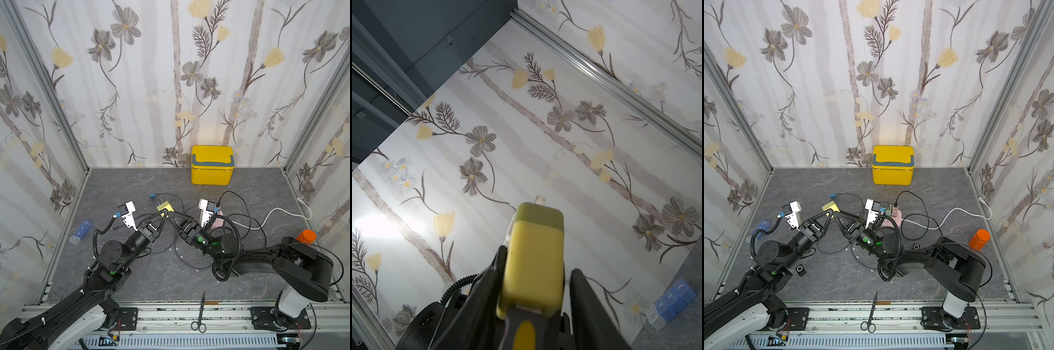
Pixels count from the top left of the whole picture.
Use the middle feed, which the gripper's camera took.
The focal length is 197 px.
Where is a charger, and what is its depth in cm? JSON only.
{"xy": [534, 260], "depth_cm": 8.6}
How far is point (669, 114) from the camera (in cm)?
65.1
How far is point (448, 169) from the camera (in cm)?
68.0
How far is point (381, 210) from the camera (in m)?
0.661
